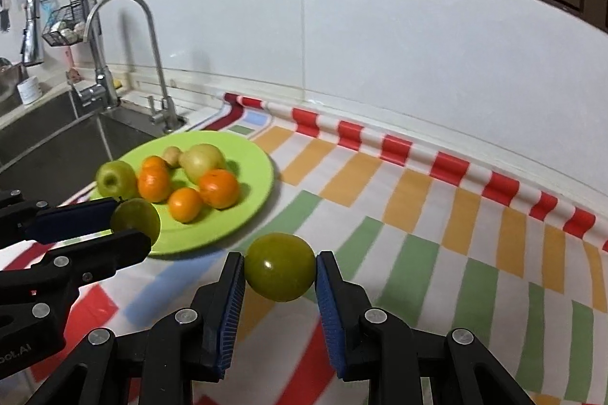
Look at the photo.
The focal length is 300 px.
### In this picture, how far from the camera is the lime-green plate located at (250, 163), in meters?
0.359m

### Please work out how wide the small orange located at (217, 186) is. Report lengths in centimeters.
3.9cm

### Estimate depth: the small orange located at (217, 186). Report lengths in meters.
0.286m

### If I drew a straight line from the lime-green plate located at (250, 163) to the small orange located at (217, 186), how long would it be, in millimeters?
82mm

